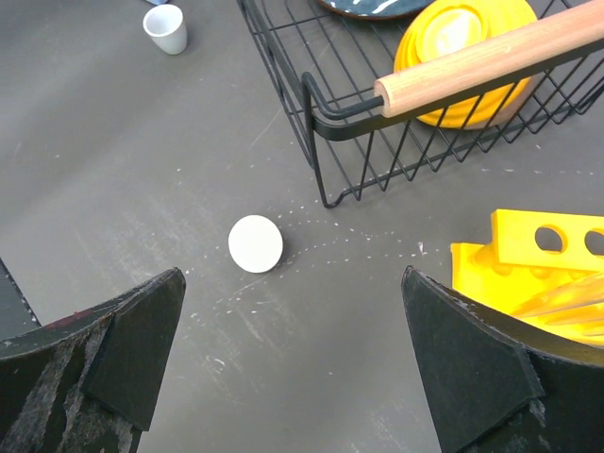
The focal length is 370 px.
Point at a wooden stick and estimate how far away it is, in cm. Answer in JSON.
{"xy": [406, 90], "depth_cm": 16.7}
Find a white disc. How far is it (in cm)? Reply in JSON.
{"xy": [255, 238], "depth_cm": 33.9}
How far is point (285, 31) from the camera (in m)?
0.439
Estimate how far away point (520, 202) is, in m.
0.352
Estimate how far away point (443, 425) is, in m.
0.110
